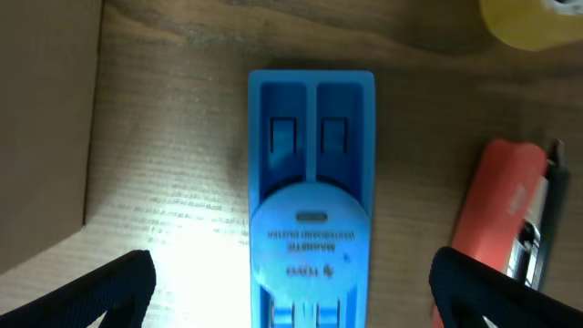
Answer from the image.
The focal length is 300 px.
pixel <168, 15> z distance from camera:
13 cm
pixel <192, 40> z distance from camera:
14 cm
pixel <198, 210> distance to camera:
15 cm
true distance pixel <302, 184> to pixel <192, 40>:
8 cm
